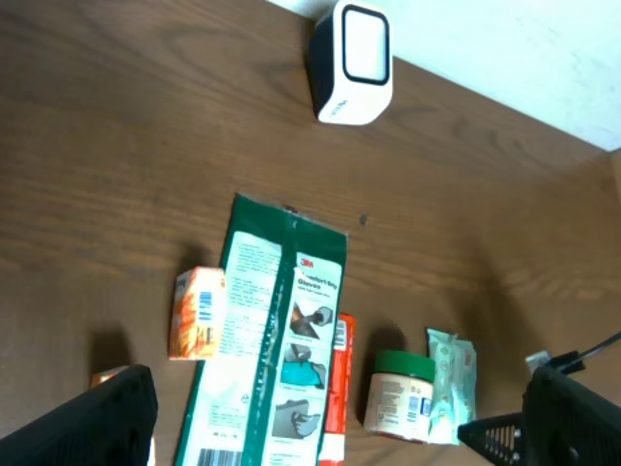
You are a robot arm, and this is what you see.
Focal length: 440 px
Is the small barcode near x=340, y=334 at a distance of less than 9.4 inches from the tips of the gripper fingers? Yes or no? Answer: No
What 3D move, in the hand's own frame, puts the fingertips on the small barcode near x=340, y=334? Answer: Right by 0.2 inches / down by 9.1 inches / forward by 12.1 inches
